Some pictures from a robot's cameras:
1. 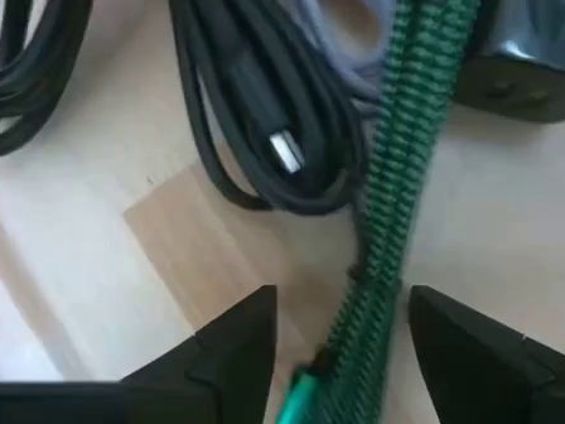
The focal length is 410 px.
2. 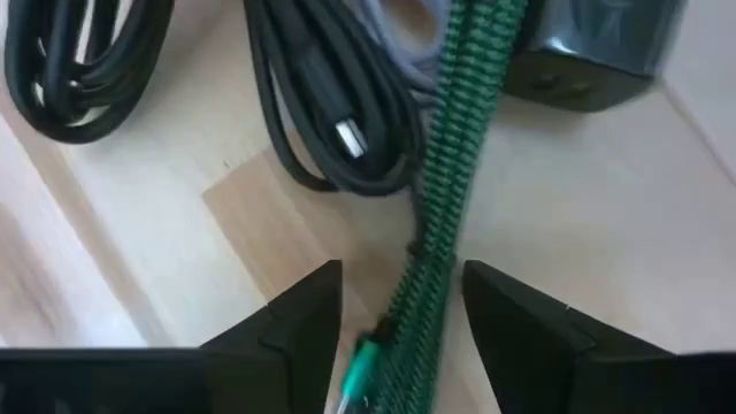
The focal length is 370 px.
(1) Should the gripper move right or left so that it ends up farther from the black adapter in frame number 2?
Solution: Left.
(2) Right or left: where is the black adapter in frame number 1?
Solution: Right.
